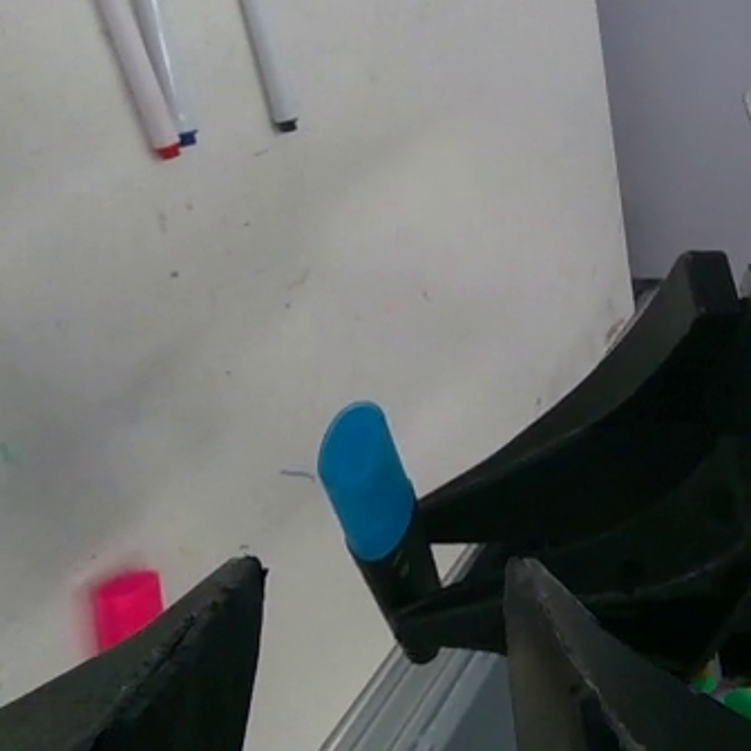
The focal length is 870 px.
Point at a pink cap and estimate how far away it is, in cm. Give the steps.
Pixel: (130, 597)
Opposite edges: (94, 621), (160, 588)
Span in the image = √((160 − 94)² + (621 − 588)²) = 74 px
True span ≈ 2.5 cm
Depth = focal length × true span / span in the image = 870 × 2.5 / 74 = 29.4 cm
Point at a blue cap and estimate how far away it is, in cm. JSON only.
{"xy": [367, 486], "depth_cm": 20.3}
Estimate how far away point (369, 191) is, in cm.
43.4
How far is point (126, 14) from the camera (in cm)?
29.8
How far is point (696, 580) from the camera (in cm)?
17.8
